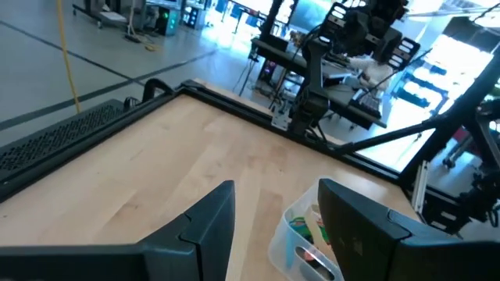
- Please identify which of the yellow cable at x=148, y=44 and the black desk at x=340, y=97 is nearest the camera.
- the black desk
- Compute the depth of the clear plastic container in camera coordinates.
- around 0.347 metres
